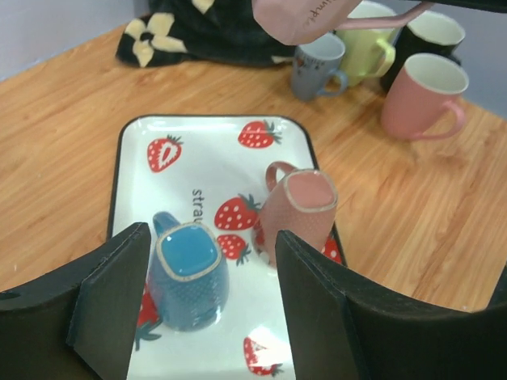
Compare the depth of the blue mug at <187, 270> and the strawberry tray at <192, 161>. Which is farther? Tell me briefly.
Probably the strawberry tray.
How far from the blue mug at <187, 270> is the pale pink mug at <433, 81>? Tell me briefly.
Somewhere around 0.439 meters.
Please tell me how long the pale pink mug at <433, 81> is. Tell me briefly.
Looks like 0.118 meters.
